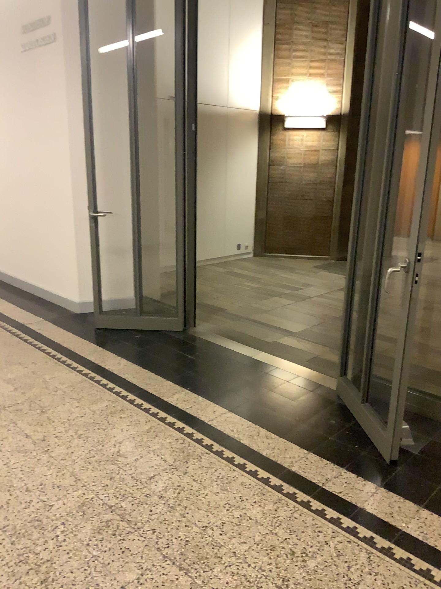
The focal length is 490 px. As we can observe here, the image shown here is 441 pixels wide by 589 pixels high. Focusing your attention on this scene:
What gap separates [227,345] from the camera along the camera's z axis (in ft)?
13.4

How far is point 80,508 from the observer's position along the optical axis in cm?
216

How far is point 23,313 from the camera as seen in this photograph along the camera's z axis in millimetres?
4777

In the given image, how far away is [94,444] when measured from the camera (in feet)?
8.69

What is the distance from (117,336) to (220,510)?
7.59ft

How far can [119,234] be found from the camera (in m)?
4.90

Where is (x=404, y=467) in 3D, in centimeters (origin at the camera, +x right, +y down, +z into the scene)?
(94, 91, 250)

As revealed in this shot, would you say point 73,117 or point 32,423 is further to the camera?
point 73,117

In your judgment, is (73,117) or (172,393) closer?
(172,393)

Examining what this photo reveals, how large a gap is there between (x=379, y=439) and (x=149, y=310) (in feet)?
8.83

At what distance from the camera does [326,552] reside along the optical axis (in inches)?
76.8

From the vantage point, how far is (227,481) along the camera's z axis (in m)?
2.38

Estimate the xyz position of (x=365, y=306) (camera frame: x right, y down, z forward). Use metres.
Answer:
(0.91, 0.11, 3.05)

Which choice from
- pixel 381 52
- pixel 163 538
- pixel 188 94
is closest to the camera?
pixel 163 538

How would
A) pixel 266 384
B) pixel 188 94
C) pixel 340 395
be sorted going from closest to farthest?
pixel 340 395
pixel 266 384
pixel 188 94

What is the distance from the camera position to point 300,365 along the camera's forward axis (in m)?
3.72

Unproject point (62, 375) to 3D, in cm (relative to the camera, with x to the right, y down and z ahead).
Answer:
(-112, 62, 348)

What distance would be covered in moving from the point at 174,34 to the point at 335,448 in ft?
10.9

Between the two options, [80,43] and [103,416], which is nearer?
[103,416]

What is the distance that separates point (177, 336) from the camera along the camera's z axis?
4.25 meters

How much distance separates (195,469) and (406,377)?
1.18 m

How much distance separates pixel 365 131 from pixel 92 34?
282 centimetres

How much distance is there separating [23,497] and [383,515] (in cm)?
162
